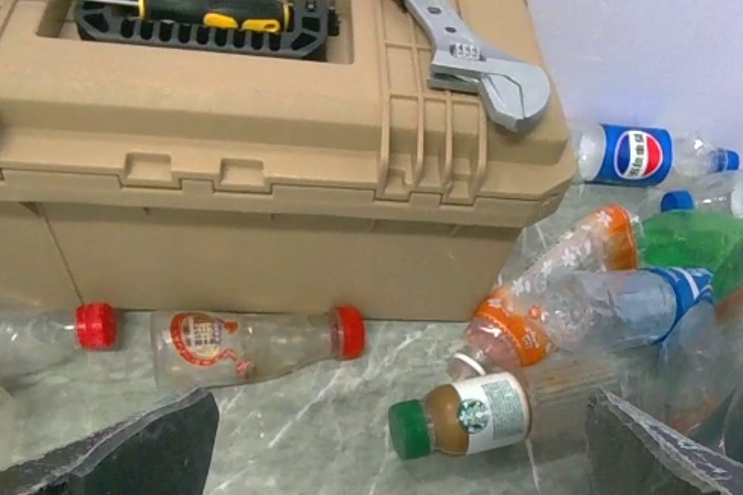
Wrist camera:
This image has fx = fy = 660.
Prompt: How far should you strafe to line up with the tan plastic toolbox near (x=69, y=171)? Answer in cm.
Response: 18.3 centimeters to the left

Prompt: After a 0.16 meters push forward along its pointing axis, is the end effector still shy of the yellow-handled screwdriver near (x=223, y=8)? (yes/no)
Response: yes

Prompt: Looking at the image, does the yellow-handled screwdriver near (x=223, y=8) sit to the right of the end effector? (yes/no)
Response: no

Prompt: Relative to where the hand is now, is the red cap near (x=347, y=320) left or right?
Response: left

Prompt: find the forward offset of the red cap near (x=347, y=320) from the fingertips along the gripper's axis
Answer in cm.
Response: 23.3 centimeters

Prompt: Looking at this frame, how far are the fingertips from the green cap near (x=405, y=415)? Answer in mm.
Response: 310 millimeters

